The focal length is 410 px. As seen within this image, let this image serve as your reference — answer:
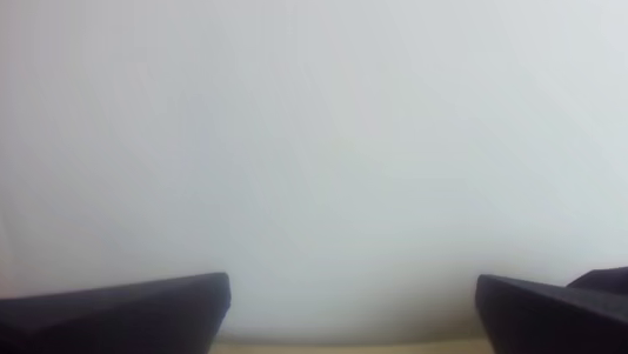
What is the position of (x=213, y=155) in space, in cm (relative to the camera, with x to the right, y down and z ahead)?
(-18.5, -3.9, 72.8)

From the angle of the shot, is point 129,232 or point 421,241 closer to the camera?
point 421,241

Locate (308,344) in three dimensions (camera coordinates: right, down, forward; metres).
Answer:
(-0.016, 0.329, 0.751)

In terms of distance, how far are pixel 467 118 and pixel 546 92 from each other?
13.7 centimetres

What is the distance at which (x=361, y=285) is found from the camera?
69.5cm

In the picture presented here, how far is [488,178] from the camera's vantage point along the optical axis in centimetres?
59.7

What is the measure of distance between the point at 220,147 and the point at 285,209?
163 mm

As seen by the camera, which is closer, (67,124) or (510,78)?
(510,78)

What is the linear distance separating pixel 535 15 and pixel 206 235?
705mm

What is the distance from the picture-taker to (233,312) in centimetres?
78.6

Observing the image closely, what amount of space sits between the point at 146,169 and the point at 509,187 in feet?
2.242

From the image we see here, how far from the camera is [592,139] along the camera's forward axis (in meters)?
0.534

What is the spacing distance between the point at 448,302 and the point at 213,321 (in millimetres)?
640

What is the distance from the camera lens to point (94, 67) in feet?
2.569

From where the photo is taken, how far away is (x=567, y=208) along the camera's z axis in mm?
567

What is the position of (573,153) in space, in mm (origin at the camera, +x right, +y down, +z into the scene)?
(410, -39, 548)

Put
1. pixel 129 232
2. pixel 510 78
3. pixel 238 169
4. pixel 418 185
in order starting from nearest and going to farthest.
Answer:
pixel 510 78 < pixel 418 185 < pixel 238 169 < pixel 129 232

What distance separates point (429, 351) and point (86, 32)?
934mm

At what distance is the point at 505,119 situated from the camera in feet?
1.876

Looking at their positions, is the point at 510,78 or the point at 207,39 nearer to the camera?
the point at 510,78

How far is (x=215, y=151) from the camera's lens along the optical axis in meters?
0.725

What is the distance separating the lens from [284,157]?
0.688m

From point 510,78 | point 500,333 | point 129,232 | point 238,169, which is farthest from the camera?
point 129,232
